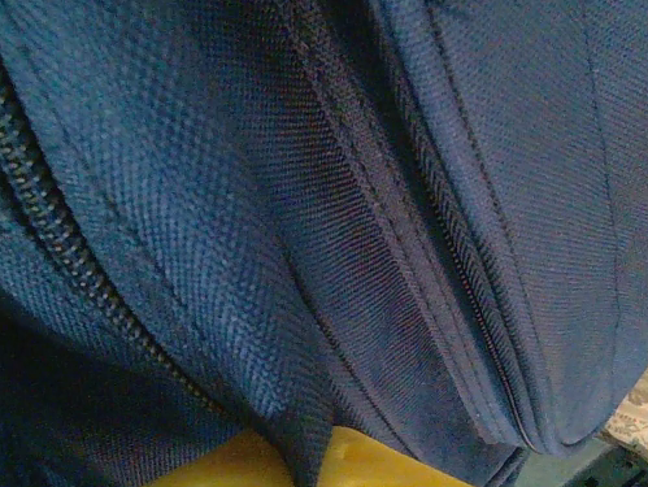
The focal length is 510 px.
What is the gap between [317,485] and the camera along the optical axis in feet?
0.222

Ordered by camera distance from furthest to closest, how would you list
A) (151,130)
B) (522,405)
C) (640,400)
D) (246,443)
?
1. (640,400)
2. (522,405)
3. (246,443)
4. (151,130)

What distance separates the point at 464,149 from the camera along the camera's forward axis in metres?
0.085

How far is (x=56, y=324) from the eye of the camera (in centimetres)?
7.4

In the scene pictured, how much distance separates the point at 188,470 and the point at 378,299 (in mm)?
47

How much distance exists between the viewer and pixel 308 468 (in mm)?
72

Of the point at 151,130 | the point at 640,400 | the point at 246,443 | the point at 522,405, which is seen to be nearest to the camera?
the point at 151,130

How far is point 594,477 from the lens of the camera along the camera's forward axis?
242 mm

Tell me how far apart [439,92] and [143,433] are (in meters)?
0.076

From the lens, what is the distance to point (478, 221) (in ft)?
0.306

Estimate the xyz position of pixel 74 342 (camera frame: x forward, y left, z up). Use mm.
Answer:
(75, 39, -15)

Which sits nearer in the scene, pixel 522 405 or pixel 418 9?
pixel 418 9

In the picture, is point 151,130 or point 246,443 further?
point 246,443

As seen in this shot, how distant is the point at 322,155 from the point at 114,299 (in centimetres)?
3.9

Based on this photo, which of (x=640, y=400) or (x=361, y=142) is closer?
(x=361, y=142)

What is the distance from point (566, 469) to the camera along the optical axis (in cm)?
24.6

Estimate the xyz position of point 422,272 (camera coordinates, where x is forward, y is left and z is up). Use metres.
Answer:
(0.103, -0.020, -0.006)

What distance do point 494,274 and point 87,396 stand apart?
0.259 ft

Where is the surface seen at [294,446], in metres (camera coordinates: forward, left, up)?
(0.072, 0.004, -0.029)

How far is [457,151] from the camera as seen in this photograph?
0.277 feet

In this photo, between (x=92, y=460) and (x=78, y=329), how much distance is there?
0.028 metres

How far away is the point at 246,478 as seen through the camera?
0.069m

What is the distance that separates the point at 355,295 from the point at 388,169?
0.078 ft
